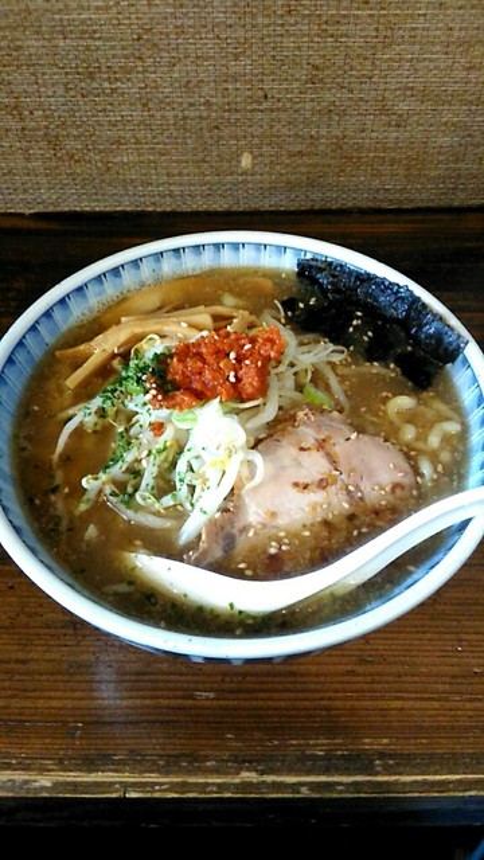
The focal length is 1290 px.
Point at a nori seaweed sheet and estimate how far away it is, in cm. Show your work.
Pixel: (374, 317)
Endpoints: (299, 280), (456, 358)
Size in the image = √((456 - 299)² + (358 - 280)²) = 175 px
Physical size ≈ 7.6 cm
Depth = focal length · physical size / size in the image = 1290 · 7.6 / 175 = 56.0 cm
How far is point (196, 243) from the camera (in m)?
0.560
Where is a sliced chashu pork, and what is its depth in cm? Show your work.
Pixel: (311, 491)
Endpoints: (192, 555), (399, 450)
Size in the image = √((399 - 192)² + (555 - 450)²) = 232 px
Physical size ≈ 9.0 cm
Depth = focal length · physical size / size in the image = 1290 · 9.0 / 232 = 50.0 cm
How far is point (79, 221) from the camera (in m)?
0.657
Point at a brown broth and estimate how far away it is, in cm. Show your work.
Pixel: (114, 535)
Endpoints: (26, 503), (461, 422)
Size in the image = √((461 - 26)² + (503 - 422)²) = 442 px
Physical size ≈ 17.7 cm
Depth = focal length · physical size / size in the image = 1290 · 17.7 / 442 = 51.7 cm
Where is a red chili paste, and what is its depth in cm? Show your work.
Pixel: (219, 368)
Endpoints: (151, 393), (285, 344)
Size in the image = √((285 - 151)² + (393 - 344)²) = 143 px
Physical size ≈ 5.6 cm
Depth = focal length · physical size / size in the image = 1290 · 5.6 / 143 = 50.5 cm
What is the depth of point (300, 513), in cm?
49.4
